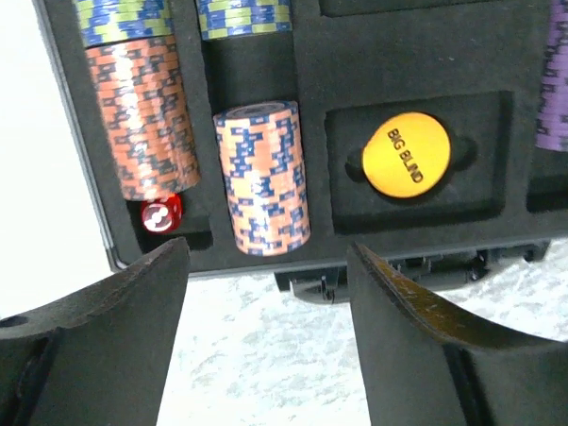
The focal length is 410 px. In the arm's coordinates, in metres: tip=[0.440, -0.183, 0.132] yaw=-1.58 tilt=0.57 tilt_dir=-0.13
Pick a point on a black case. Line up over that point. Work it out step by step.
Black case: pixel (430, 50)
Spot straight below the gripper: (263, 209)
Error right in the picture ≈ 0.076 m
Error up in the picture ≈ 0.072 m
Picture right, in the arm's axes = (cos(yaw), sin(yaw)) = (cos(-1.58), sin(-1.58)) = (-0.009, -1.000)
Picture up, in the arm's axes = (-sin(yaw), cos(yaw)) = (1.000, -0.009)
Move = error right × picture right + error up × picture up = 0.076 × (-0.009, -1.000) + 0.072 × (1.000, -0.009) = (0.071, -0.077) m
New position = tip + move = (0.440, -0.183) + (0.071, -0.077) = (0.511, -0.260) m
Length of the move = √(0.071² + (-0.077)²) = 0.105 m
Already lined up (within 0.02 m)? 0.105 ≥ 0.02, so no
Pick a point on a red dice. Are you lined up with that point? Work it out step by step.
Red dice: pixel (160, 213)
Spot straight below the gripper: (263, 209)
Error right in the picture ≈ -0.053 m
Error up in the picture ≈ -0.010 m
Picture right, in the arm's axes = (cos(yaw), sin(yaw)) = (cos(-1.58), sin(-1.58)) = (-0.009, -1.000)
Picture up, in the arm's axes = (-sin(yaw), cos(yaw)) = (1.000, -0.009)
Move = error right × picture right + error up × picture up = -0.053 × (-0.009, -1.000) + (-0.010) × (1.000, -0.009) = (-0.010, 0.053) m
New position = tip + move = (0.440, -0.183) + (-0.010, 0.053) = (0.430, -0.130) m
Length of the move = √((-0.010)² + 0.053²) = 0.054 m
Lined up (within 0.02 m)? 0.054 ≥ 0.02, so no
